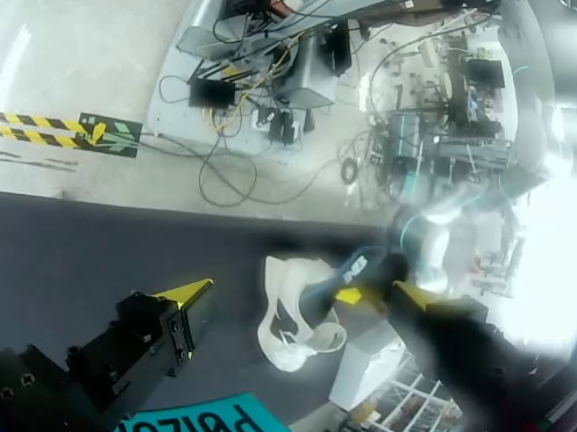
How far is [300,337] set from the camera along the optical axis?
1.297 feet

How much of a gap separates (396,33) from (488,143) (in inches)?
63.77

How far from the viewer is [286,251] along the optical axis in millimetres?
461

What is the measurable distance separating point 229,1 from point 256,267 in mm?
866

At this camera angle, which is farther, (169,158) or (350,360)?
(169,158)

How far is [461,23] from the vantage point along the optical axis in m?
2.464

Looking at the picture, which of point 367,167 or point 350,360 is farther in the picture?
point 367,167

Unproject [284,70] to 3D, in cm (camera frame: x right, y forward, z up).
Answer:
(-2.9, 99.0, 67.0)

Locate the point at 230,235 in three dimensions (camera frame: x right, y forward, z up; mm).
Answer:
(-91, 379, -31)

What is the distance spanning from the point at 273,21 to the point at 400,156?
1.596 meters

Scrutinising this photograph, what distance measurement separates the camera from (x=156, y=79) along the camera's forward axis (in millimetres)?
822

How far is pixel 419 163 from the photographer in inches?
76.05

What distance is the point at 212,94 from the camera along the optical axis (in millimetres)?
897

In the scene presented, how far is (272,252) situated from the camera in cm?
43.9

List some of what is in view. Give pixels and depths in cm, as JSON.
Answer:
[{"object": "shoe", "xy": [287, 324], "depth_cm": 40.2}]

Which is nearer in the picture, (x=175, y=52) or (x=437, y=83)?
(x=175, y=52)

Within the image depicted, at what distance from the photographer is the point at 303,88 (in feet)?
3.205

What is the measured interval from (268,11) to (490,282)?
225.4 cm
